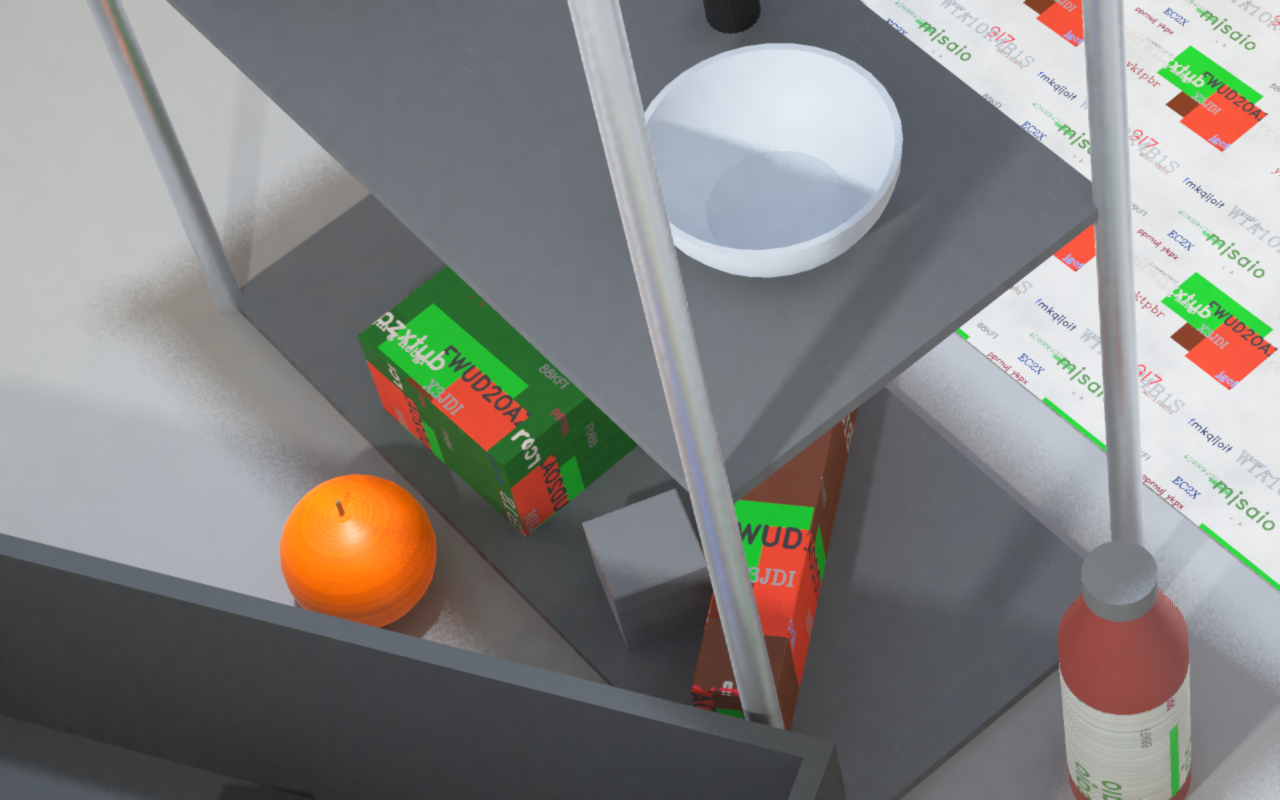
<question>The box seen at (488, 402) from the bottle seen at (1125, 681), distance?</question>
<answer>Just about 0.35 m.</answer>
<question>Could you estimate how far the bottle seen at (1125, 681) is from the camera?</question>
<answer>Looks like 1.30 m.</answer>
<question>Give me the depth of the box seen at (488, 402).</question>
<answer>It's about 1.50 m away.</answer>
<question>The bowl seen at (774, 157) is how far from the camera?</question>
<answer>It's roughly 1.25 m from the lens.</answer>
<question>Next: the cube seen at (651, 568) or the surface at (1193, 242), which is closer to the camera?</question>
<answer>The cube seen at (651, 568) is nearer.</answer>
<question>Looking at this photo, what's the depth of the surface at (863, 554)?</question>
<answer>It's about 1.49 m away.</answer>
